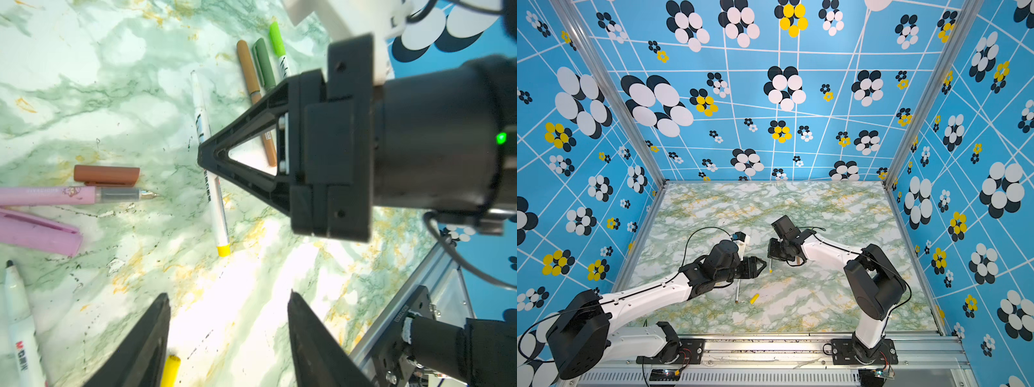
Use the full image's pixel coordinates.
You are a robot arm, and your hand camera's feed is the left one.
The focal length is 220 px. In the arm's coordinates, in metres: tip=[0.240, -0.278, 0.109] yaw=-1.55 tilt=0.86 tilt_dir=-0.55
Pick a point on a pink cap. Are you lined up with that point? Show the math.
Pink cap: pixel (18, 230)
Going straight down, the gripper lands at: (162, 271)
Offset right in the image ≈ -0.088 m
Offset up in the image ≈ 0.031 m
Image right, in the arm's axes = (cos(yaw), sin(yaw)) = (cos(-1.55), sin(-1.55)) = (0.021, -1.000)
Image up, in the arm's axes = (-sin(yaw), cos(yaw)) = (1.000, 0.021)
Move = offset right · image right + offset up · image up = -0.088 · (0.021, -1.000) + 0.031 · (1.000, 0.021) = (0.029, 0.089) m
Goal = tip + move = (0.240, -0.278) + (0.029, 0.089) = (0.269, -0.189) m
Length of the move = √(0.029² + 0.089²) = 0.094 m
Lined up (within 0.02 m)? 0.094 ≥ 0.02, so no
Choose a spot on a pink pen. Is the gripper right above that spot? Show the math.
Pink pen: pixel (5, 197)
Going straight down, the gripper lands at: (162, 271)
Offset right in the image ≈ -0.098 m
Offset up in the image ≈ 0.049 m
Image right, in the arm's axes = (cos(yaw), sin(yaw)) = (cos(-1.55), sin(-1.55)) = (0.021, -1.000)
Image up, in the arm's axes = (-sin(yaw), cos(yaw)) = (1.000, 0.021)
Move = offset right · image right + offset up · image up = -0.098 · (0.021, -1.000) + 0.049 · (1.000, 0.021) = (0.047, 0.099) m
Goal = tip + move = (0.240, -0.278) + (0.047, 0.099) = (0.287, -0.179) m
Length of the move = √(0.047² + 0.099²) = 0.110 m
Lined up (within 0.02 m)? 0.110 ≥ 0.02, so no
